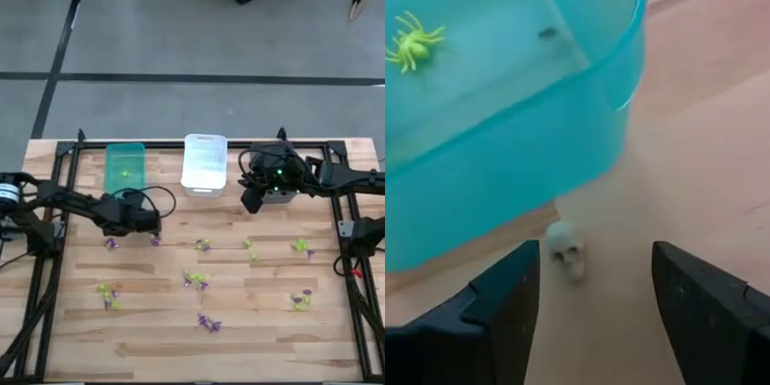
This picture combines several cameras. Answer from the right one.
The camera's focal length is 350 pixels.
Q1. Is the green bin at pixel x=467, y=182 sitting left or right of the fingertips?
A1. Left.

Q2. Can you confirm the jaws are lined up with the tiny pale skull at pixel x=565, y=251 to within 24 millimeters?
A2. Yes.

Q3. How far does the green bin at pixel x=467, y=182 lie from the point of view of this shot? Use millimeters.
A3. 83 millimeters.

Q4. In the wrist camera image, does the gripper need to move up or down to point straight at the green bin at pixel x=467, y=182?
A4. Up.

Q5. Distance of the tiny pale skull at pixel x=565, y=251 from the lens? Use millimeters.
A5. 121 millimeters.

